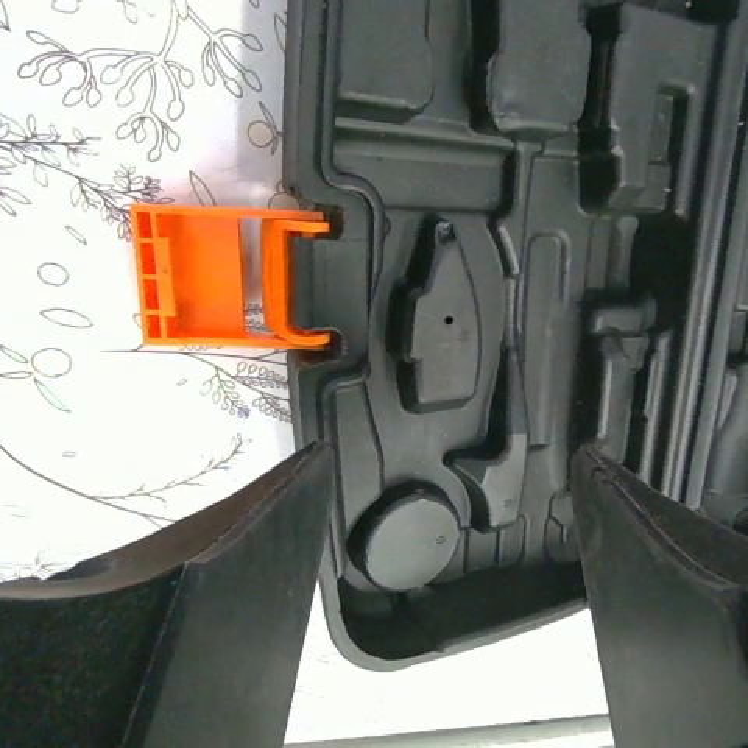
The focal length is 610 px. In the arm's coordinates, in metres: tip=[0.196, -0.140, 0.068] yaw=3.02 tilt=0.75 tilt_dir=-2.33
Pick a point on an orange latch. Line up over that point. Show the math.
Orange latch: pixel (212, 298)
Spot straight below the gripper: (390, 412)
Gap right in the picture ≈ -0.044 m
Gap up in the picture ≈ 0.035 m
Picture right, in the arm's axes = (cos(yaw), sin(yaw)) = (cos(3.02), sin(3.02)) = (-0.993, 0.121)
Picture up, in the arm's axes = (-sin(yaw), cos(yaw)) = (-0.121, -0.993)
Move = gap right × picture right + gap up × picture up = -0.044 × (-0.993, 0.121) + 0.035 × (-0.121, -0.993) = (0.039, -0.040) m
Target = tip + move = (0.196, -0.140) + (0.039, -0.040) = (0.235, -0.180) m
Distance to move = √(0.039² + (-0.040)²) = 0.056 m
Lined up already (within 0.02 m)? 0.056 ≥ 0.02, so no
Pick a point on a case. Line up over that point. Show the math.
Case: pixel (476, 312)
Spot straight below the gripper: (390, 412)
Gap right in the picture ≈ 0.032 m
Gap up in the picture ≈ 0.026 m
Picture right, in the arm's axes = (cos(yaw), sin(yaw)) = (cos(3.02), sin(3.02)) = (-0.993, 0.121)
Picture up, in the arm's axes = (-sin(yaw), cos(yaw)) = (-0.121, -0.993)
Move = gap right × picture right + gap up × picture up = 0.032 × (-0.993, 0.121) + 0.026 × (-0.121, -0.993) = (-0.035, -0.022) m
Target = tip + move = (0.196, -0.140) + (-0.035, -0.022) = (0.161, -0.162) m
Distance to move = √((-0.035)² + (-0.022)²) = 0.041 m
Lined up already (within 0.02 m)? 0.041 ≥ 0.02, so no
